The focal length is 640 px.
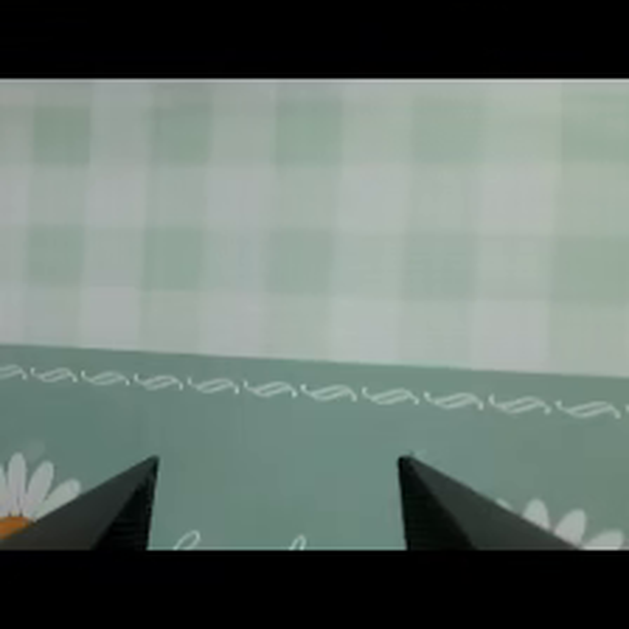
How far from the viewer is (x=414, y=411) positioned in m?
0.37

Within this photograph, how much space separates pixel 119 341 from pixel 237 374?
0.08 meters

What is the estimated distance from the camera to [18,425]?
0.43 metres

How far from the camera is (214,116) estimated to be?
40.3cm

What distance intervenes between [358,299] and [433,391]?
0.07 m

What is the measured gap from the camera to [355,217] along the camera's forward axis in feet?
1.26

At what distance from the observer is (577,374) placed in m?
0.36

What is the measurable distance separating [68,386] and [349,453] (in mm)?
186

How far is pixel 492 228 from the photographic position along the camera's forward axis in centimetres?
37.0

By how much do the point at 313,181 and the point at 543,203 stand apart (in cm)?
13.3

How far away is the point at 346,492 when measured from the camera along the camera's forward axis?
0.38 m

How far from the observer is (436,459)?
1.216 ft

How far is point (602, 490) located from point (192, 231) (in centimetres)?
28.1

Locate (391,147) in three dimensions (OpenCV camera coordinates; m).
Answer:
(0.070, -0.120, 0.381)

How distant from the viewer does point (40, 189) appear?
424 mm

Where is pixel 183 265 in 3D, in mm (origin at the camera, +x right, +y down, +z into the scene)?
(-56, -53, 403)

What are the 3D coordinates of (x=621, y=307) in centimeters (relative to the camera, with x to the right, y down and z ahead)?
(19.3, -2.3, 35.8)

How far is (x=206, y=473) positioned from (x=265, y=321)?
10.0cm
